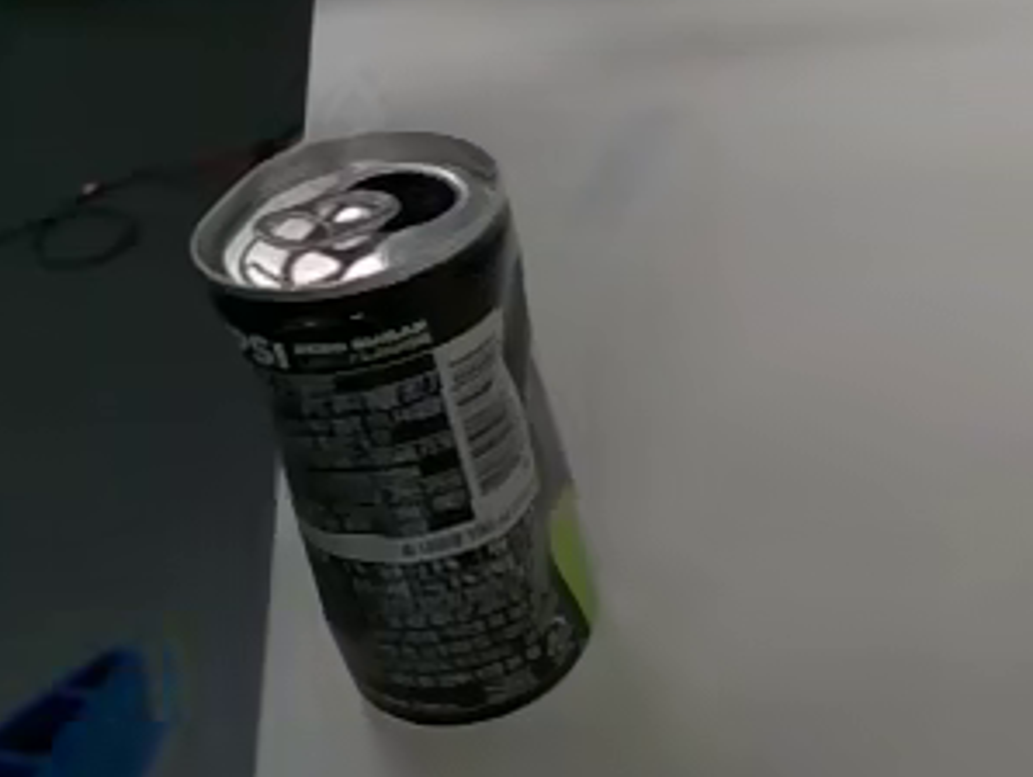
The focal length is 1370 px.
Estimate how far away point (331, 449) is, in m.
0.220
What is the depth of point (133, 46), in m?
2.877
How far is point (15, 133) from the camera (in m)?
2.584
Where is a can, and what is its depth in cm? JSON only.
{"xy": [414, 438], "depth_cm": 22.0}
